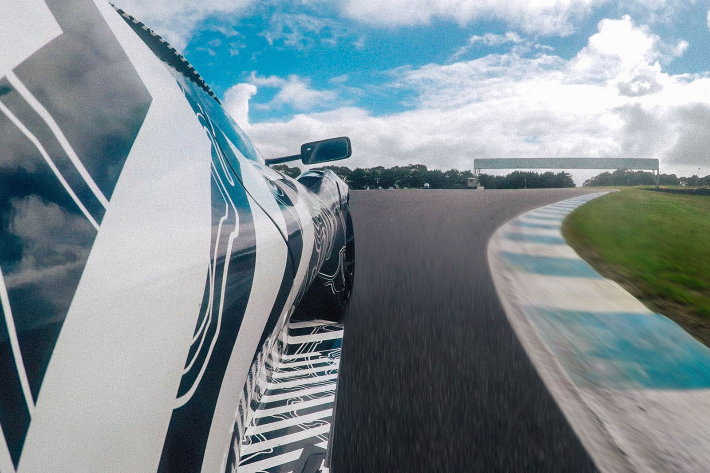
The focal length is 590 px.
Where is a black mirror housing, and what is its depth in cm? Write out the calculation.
Position in the image: (326, 151)
Edge pixels: (301, 155), (351, 145)
Span in pixels = sqrt((351 - 301)^2 + (155 - 145)^2) = 51 px
Actual span: about 18.0 cm
Depth = focal length * actual span / span in pixels = 590 * 18.0 / 51 = 208.2 cm
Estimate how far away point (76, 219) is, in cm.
164.1
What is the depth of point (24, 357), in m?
1.623
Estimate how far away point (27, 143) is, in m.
1.636
